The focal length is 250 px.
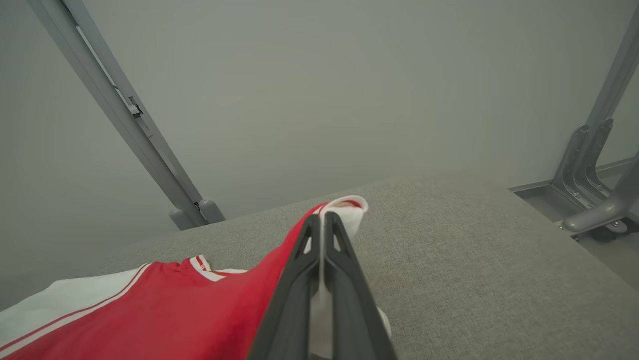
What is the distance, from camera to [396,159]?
1.938 ft

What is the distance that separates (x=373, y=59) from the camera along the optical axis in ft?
1.50

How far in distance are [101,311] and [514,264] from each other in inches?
14.64

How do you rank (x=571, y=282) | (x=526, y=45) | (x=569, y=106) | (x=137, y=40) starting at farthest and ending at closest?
1. (x=569, y=106)
2. (x=526, y=45)
3. (x=137, y=40)
4. (x=571, y=282)

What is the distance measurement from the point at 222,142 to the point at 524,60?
63.7 cm

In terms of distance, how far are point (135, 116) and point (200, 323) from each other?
1.485 ft

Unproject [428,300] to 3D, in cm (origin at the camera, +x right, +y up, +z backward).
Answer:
(8.6, -9.4, -19.2)

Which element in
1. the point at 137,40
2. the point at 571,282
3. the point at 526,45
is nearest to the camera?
the point at 571,282

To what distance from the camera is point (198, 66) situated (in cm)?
43.5

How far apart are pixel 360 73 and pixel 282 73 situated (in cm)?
14.6

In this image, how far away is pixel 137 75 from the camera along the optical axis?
434 millimetres

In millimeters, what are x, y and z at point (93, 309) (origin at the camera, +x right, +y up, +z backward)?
(-213, -123, -227)

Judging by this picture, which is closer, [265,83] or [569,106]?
[265,83]

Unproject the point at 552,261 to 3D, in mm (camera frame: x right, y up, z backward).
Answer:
(194, -67, -197)

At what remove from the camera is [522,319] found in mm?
167

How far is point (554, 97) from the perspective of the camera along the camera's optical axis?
1.741 ft

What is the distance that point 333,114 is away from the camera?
0.51 m

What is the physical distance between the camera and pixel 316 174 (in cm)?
59.4

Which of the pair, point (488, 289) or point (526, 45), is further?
point (526, 45)

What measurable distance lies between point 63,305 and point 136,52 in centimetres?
39.0

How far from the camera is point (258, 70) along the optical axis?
44.8cm

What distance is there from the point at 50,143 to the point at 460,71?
82.8 cm

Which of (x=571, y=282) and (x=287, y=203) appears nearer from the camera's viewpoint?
(x=571, y=282)
